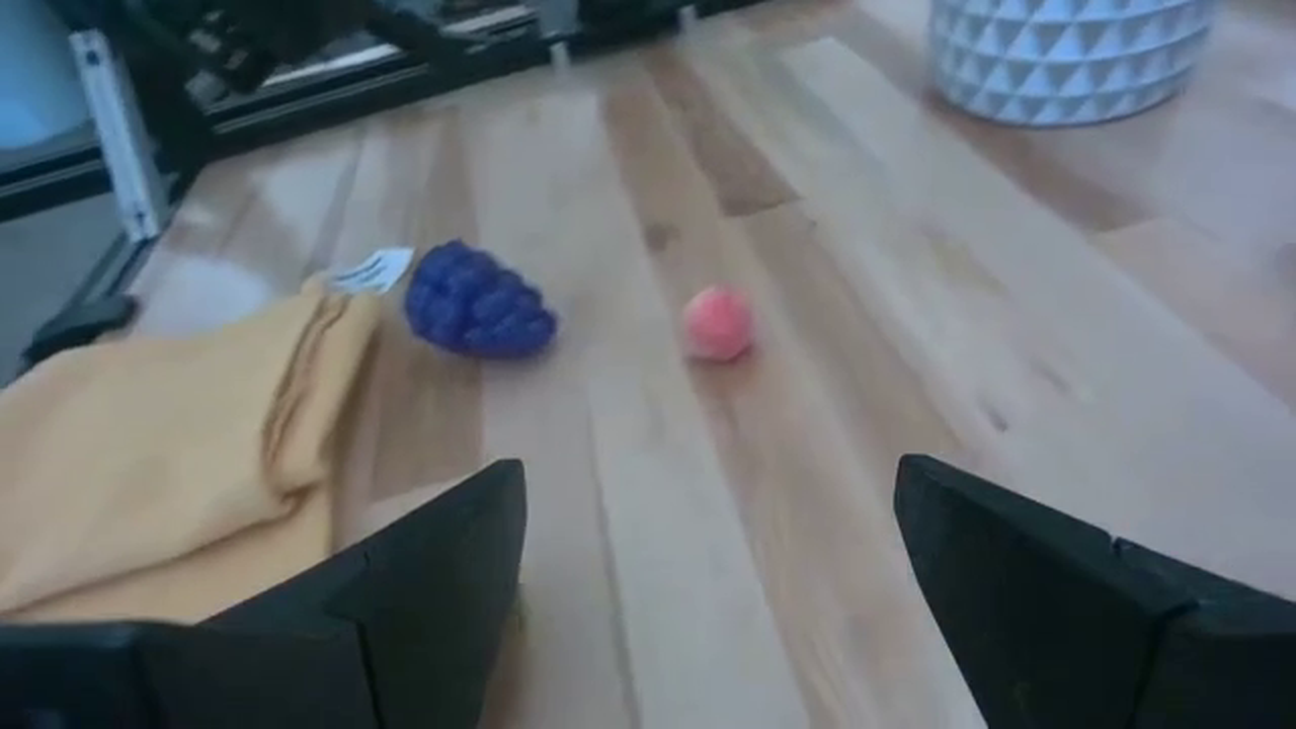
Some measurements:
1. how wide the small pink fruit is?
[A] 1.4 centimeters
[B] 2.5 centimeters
[B] 2.5 centimeters
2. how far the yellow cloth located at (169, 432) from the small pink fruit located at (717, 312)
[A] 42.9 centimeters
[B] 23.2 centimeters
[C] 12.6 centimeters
[B] 23.2 centimeters
